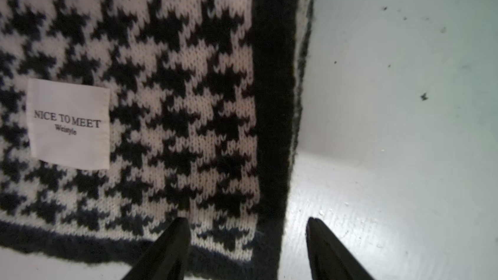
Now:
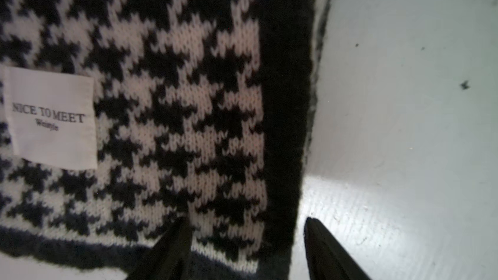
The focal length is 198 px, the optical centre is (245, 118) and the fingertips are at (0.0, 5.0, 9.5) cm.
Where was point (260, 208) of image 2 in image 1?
[254, 201]
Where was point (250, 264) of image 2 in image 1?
[245, 252]
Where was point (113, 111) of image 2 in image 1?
[126, 117]
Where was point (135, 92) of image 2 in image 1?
[147, 101]
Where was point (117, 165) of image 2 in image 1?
[127, 165]
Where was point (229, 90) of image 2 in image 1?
[228, 100]
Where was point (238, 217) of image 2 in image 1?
[235, 210]
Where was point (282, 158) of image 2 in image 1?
[272, 157]
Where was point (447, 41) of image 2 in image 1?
[408, 60]
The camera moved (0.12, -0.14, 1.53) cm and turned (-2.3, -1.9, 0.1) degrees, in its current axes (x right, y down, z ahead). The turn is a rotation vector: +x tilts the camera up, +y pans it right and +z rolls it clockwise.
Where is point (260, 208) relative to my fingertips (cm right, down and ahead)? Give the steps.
Match in image 1: (254, 201)
Lens distortion: small
With the camera's turn undone = (254, 201) rotated by (2.3, 1.9, -0.1) degrees = (261, 192)
Disparity in y = 192 − 208 = -16 px
Pixels from centre = 192 − 118 = 74 px
Depth = (focal length × move down − pixels from centre × move ahead) ÷ disparity = (198 × (-0.14) − 74 × 1.53) ÷ (-16) = (-27.72 − 113.22) ÷ (-16) = -140.94 ÷ (-16) = 8.8 cm
Right of the camera ≈ 0.7 cm
Down from the camera ≈ 3.8 cm
From the fingertips = (right, down, depth) − fingertips = (0.7, 3.8, 8.8) − (0.0, 5.0, 9.5) = (0.7, -1.2, -0.7) cm
Between the fingers? maybe
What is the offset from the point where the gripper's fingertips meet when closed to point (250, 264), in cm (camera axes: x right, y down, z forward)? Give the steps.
Match in image 1: (245, 252)
Lens distortion: small
With the camera's turn undone = (245, 252) rotated by (2.3, 1.9, -0.1) degrees = (252, 241)
Disparity in y = 241 − 264 = -23 px
Pixels from centre = 241 − 118 = 123 px
Depth = (focal length × move down − pixels from centre × move ahead) ÷ disparity = (198 × (-0.14) − 123 × 1.53) ÷ (-23) = (-27.72 − 188.19) ÷ (-23) = -215.91 ÷ (-23) = 9.4 cm
Right of the camera ≈ 0.2 cm
Down from the camera ≈ 6.5 cm
From the fingertips = (right, down, depth) − fingertips = (0.2, 6.5, 9.4) − (0.0, 5.0, 9.5) = (0.2, 1.5, -0.1) cm
Between the fingers? maybe
